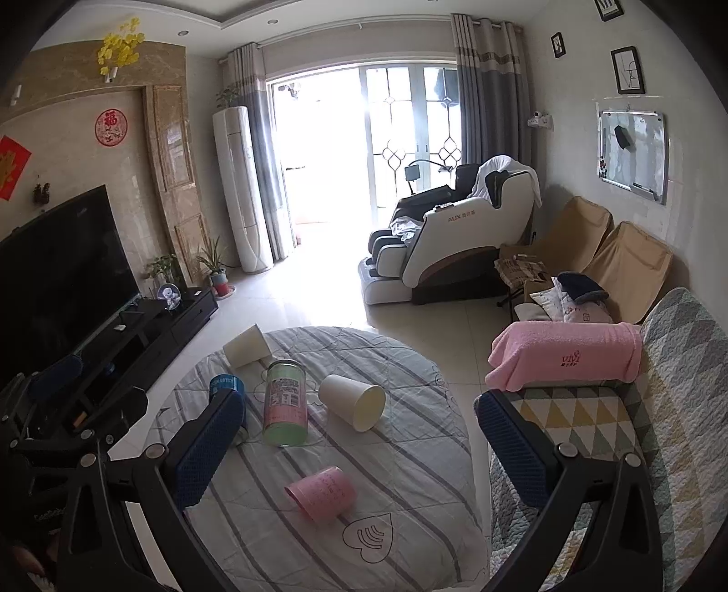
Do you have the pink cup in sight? Yes.
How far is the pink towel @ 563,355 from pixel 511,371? Estimated: 0.194 meters.
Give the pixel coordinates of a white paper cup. 352,402
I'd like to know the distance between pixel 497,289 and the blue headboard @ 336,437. The camera can't see the blue headboard from here.
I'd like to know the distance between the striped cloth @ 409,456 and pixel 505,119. roughly 2.752 meters
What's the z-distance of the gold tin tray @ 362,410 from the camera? I can't answer that: there isn't a gold tin tray in the photo.
